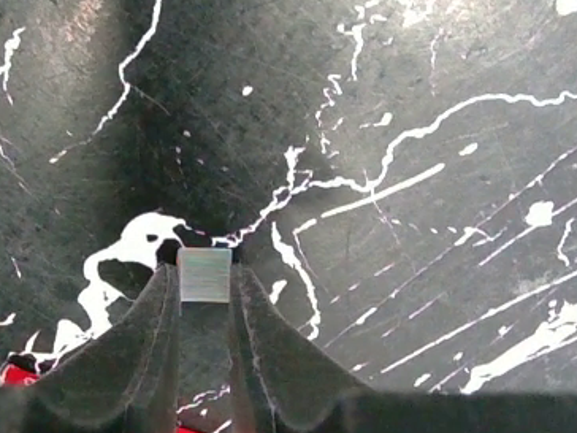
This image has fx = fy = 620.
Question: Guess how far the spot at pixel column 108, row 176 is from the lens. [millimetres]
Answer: 133

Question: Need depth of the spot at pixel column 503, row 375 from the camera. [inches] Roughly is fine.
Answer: 7

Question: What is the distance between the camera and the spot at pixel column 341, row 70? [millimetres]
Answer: 126

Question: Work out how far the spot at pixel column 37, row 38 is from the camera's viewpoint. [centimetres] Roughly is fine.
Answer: 11

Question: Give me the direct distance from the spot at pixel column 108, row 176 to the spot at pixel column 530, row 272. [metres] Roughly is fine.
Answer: 0.10

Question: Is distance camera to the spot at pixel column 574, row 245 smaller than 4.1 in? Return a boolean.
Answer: false

